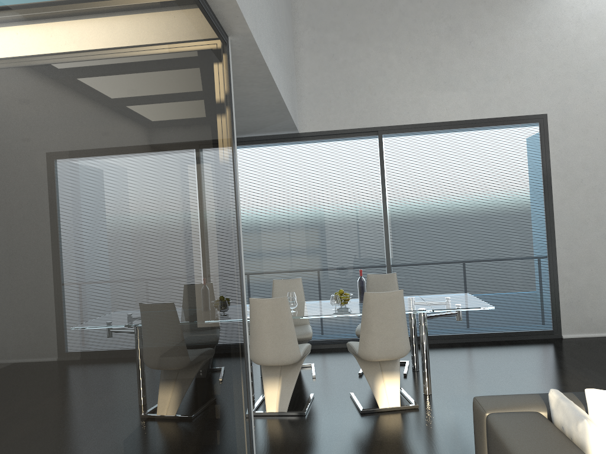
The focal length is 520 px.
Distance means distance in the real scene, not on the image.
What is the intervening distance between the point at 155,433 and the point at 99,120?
3.25 ft

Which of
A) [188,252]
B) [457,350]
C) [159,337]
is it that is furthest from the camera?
[457,350]

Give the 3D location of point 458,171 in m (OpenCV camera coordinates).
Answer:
(1.90, -0.68, 6.39)

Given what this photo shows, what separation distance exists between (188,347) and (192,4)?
1.57 m

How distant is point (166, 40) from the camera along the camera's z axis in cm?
205

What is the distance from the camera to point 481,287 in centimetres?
636

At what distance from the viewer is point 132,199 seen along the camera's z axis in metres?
1.62

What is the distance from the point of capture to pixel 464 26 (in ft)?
21.0

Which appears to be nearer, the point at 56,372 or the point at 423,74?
the point at 56,372

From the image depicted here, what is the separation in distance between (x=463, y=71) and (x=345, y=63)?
4.71 feet

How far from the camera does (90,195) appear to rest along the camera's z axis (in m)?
1.35

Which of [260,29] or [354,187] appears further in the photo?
[354,187]

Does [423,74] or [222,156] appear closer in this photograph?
[222,156]

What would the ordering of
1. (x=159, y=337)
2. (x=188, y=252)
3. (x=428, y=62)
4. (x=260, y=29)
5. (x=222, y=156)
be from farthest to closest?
(x=428, y=62) → (x=260, y=29) → (x=222, y=156) → (x=188, y=252) → (x=159, y=337)

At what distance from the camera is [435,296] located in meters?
5.24

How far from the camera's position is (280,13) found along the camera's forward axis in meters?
5.07

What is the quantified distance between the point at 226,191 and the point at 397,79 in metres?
4.19

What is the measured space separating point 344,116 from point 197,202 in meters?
4.46

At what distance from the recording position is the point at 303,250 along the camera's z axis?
656cm

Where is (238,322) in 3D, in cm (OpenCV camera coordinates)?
(-37, 55, 304)

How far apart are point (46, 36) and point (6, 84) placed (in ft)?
0.71

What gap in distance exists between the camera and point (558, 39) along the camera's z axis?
6.30 metres

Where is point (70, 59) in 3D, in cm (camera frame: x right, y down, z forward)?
(-57, -41, 129)
